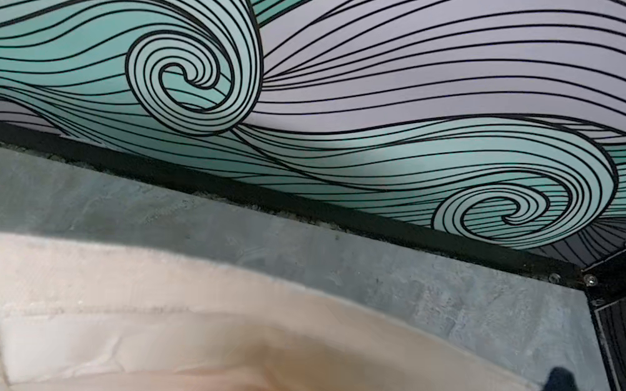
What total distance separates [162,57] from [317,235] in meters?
0.21

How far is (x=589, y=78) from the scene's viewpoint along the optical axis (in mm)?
357

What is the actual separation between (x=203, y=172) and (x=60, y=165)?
142mm

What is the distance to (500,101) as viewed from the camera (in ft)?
1.23

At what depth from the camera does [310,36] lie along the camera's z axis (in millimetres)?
336

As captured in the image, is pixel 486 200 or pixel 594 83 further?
pixel 486 200

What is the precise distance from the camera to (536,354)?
17.19 inches

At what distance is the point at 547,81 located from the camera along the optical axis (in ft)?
1.18

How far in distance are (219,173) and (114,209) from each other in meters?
0.12

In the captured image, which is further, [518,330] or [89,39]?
[518,330]

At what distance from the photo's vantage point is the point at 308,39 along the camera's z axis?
0.34m

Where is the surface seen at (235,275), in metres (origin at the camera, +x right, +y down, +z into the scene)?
(-0.018, 0.018, 0.095)

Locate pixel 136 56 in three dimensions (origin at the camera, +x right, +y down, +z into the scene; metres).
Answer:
(-0.151, -0.110, 0.348)

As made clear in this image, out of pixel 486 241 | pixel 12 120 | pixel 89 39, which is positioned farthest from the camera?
pixel 486 241

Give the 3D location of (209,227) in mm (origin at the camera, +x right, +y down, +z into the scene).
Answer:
(-96, 28, 377)

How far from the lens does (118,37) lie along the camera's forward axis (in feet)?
1.10

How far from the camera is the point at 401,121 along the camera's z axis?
1.288 feet

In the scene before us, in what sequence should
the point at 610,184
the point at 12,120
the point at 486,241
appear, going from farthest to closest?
the point at 486,241 → the point at 610,184 → the point at 12,120

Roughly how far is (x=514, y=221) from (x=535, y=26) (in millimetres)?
209

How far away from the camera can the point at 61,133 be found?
40.4 cm

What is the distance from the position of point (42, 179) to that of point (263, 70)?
0.700 ft

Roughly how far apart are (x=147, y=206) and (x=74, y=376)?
267 mm
